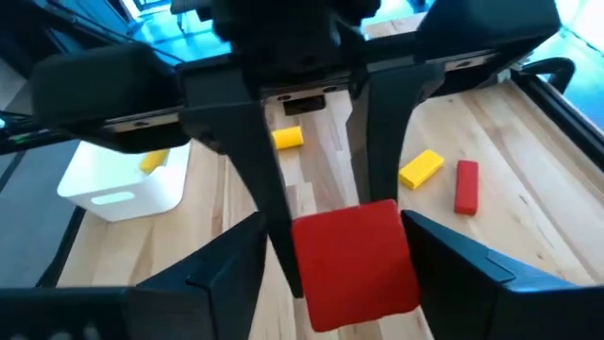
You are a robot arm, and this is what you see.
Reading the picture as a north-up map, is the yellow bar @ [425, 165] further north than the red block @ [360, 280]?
Yes
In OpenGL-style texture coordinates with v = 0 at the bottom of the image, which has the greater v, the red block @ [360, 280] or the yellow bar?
The yellow bar
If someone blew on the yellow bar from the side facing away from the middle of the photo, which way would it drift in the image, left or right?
Left
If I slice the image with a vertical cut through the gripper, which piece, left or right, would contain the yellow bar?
Right
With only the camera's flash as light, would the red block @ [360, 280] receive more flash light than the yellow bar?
Yes
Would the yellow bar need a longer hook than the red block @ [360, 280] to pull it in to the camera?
Yes
